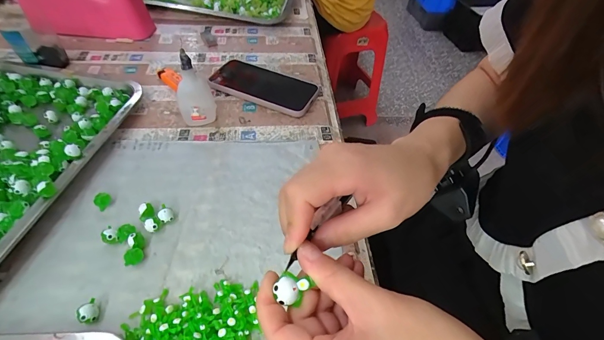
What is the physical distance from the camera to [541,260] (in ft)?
0.587

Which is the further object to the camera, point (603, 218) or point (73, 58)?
point (73, 58)

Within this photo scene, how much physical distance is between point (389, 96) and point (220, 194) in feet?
5.736

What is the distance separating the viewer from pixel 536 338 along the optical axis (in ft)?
0.637

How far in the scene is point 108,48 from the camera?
1.784 ft

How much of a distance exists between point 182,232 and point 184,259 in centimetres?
3.1

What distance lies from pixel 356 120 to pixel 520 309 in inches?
56.15

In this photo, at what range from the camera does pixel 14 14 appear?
1.978 ft

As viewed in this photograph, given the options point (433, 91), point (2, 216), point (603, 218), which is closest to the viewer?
point (603, 218)

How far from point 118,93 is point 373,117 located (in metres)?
1.391

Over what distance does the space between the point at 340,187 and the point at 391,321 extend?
2.78 inches

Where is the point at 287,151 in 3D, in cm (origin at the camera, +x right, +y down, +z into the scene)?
(-1.8, -2.4, 39.6)

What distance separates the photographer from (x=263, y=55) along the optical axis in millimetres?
546

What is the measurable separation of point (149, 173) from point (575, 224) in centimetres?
38.4

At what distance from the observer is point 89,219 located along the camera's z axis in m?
0.319

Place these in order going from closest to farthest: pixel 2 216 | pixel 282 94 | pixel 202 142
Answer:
pixel 2 216 < pixel 202 142 < pixel 282 94

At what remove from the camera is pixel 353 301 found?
15.4 centimetres

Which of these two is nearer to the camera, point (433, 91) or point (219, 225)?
point (219, 225)

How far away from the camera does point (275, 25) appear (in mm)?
603

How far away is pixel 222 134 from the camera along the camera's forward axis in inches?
16.22

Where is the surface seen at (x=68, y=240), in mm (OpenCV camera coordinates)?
(-232, 70, 303)

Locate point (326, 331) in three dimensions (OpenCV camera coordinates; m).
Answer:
(0.013, 0.088, 0.166)
